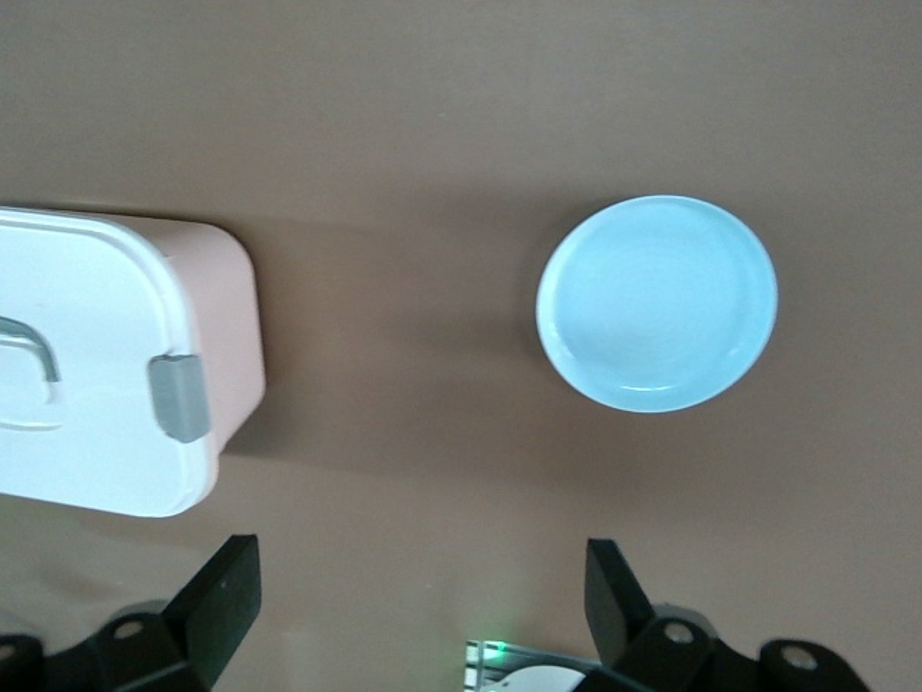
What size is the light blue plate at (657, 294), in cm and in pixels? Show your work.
Actual span ≈ 18.5 cm
Opposite edges: (538, 304), (775, 304)
Span in pixels = 775 - 538 = 237 px
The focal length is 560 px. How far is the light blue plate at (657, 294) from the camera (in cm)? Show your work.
Distance = focal length × actual span / span in pixels = 560 × 18.5 / 237 = 43.7 cm
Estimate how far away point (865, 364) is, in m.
0.45
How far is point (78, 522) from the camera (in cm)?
70.2
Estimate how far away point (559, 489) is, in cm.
55.4
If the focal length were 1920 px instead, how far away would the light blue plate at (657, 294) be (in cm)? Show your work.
Distance = focal length × actual span / span in pixels = 1920 × 18.5 / 237 = 149.9 cm
